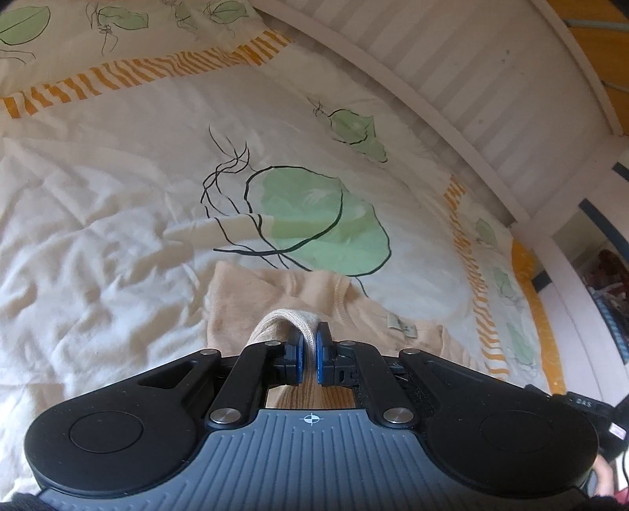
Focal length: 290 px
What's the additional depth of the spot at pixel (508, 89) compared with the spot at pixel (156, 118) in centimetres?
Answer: 48.7 centimeters
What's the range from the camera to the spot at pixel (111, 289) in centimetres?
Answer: 17.2 centimeters
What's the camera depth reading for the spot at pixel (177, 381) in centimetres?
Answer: 7.7 centimeters
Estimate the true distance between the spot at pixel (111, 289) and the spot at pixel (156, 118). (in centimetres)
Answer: 27.0 centimeters
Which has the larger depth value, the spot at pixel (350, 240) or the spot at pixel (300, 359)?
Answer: the spot at pixel (350, 240)
